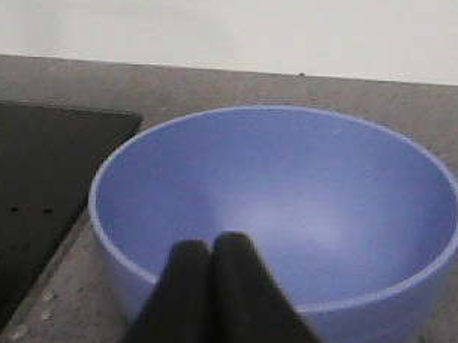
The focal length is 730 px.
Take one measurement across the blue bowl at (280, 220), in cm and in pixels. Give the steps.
Actual span ≈ 14.2 cm
Opposite edges: (93, 182), (448, 267)
Span in the image = √((448 - 93)² + (267 - 182)²) = 365 px
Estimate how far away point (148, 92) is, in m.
0.557
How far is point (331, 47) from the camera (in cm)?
59.8
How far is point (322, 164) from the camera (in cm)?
35.8
